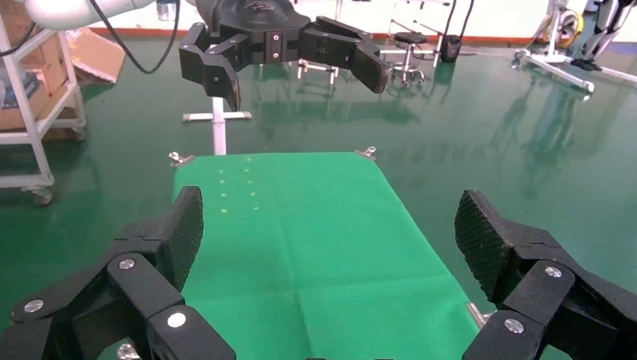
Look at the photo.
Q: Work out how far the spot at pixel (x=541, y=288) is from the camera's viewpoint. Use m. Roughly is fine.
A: 0.10m.
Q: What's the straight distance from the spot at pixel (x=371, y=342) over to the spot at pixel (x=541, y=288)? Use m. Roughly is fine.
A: 0.63m.
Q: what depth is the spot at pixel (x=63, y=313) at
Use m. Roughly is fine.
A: 0.09m.
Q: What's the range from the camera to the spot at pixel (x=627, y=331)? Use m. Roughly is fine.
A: 0.09m.
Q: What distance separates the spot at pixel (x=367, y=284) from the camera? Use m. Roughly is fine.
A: 0.78m.
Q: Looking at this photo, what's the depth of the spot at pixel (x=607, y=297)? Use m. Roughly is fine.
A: 0.09m.
